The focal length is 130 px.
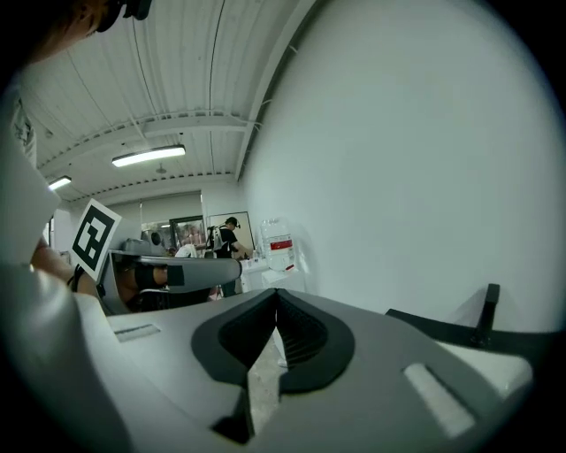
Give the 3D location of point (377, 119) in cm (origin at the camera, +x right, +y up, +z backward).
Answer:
(41.8, 46.8, -42.2)

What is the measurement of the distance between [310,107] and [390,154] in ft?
2.286

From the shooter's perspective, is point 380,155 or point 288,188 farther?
point 288,188

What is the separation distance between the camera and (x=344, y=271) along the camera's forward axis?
2.460ft

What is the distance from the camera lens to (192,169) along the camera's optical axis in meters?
2.853

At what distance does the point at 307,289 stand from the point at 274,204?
1027 millimetres

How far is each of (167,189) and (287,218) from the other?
385.8 centimetres

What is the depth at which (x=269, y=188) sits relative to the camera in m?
1.710

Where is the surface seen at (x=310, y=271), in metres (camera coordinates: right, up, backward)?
(0.239, -0.389, -1.082)

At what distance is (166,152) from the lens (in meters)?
1.500

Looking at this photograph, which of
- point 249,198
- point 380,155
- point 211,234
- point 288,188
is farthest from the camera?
point 249,198

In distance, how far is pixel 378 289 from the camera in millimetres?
541

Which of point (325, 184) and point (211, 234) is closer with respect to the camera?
point (325, 184)

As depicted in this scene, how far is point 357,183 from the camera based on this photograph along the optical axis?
0.601 meters

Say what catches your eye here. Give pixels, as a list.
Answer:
- faucet (485, 316)

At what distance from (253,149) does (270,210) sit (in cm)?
128.8

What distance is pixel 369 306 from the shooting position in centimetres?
58.7

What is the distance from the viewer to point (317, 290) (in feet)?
3.337
